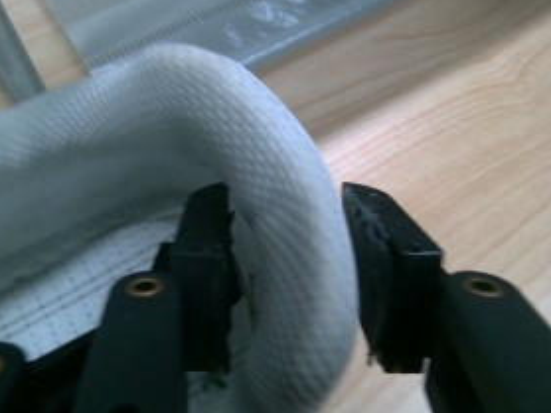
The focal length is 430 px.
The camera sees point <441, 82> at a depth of 19.1 centimeters.
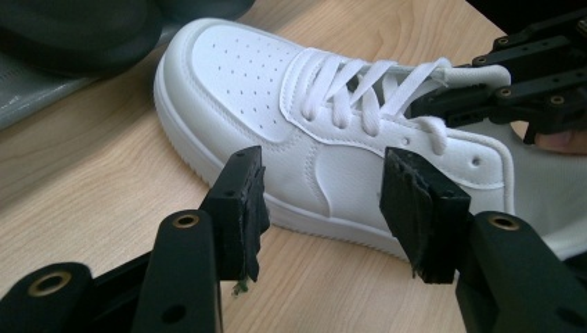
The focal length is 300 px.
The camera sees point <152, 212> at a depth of 17.3 centimeters.
